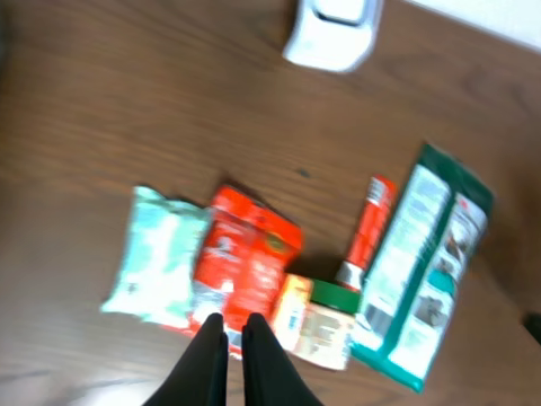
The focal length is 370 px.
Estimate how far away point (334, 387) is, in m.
0.439
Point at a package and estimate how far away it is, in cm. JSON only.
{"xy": [437, 224], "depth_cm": 48.0}
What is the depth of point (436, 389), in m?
0.476
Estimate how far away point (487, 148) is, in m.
0.530
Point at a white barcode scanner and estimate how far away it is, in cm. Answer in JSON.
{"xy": [330, 45], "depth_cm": 42.1}
